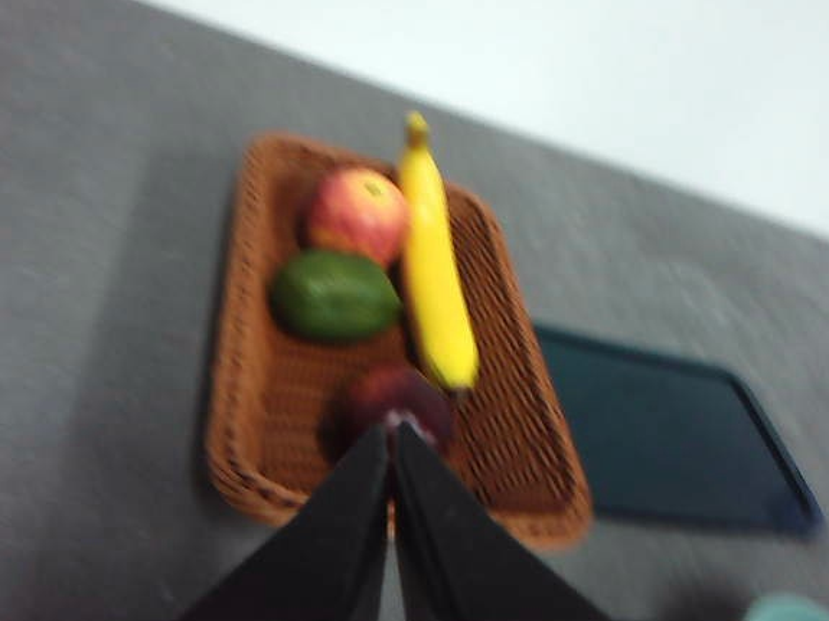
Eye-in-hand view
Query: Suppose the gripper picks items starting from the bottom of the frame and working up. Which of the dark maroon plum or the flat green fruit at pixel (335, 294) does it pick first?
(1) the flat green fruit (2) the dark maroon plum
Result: 2
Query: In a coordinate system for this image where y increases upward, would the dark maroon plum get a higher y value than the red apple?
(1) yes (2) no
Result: 2
